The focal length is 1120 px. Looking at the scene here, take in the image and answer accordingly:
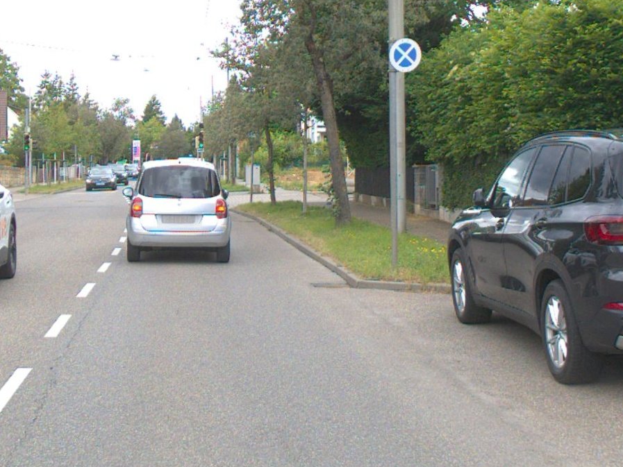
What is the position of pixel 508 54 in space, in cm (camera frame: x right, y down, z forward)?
(355, -308, 2037)

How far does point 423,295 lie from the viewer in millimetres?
13544

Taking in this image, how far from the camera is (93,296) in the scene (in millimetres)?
13438

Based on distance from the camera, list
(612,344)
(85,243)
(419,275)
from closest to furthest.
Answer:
(612,344) → (419,275) → (85,243)

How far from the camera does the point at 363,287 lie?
14.5m

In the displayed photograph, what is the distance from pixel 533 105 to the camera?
62.4ft

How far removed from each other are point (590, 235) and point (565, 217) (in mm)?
938

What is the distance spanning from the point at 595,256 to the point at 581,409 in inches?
37.5

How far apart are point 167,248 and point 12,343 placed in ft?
23.1

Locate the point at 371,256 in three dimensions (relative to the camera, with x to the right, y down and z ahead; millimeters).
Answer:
(860, 313, 16504)

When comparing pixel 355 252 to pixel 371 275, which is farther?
pixel 355 252

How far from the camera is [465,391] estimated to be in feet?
26.6

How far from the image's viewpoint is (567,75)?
57.7ft

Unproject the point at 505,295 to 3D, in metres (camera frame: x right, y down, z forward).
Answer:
(1.97, 0.61, 11.69)

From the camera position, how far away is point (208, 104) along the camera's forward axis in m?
69.3

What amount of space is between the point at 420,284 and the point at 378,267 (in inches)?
39.0

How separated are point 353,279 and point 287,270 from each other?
181cm

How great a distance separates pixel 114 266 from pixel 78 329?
21.7 ft

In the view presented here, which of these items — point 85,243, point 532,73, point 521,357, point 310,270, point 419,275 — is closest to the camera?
point 521,357

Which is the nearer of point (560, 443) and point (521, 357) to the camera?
point (560, 443)

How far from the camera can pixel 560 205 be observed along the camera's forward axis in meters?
8.69

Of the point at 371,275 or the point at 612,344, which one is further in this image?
the point at 371,275

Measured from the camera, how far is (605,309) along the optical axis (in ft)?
24.7
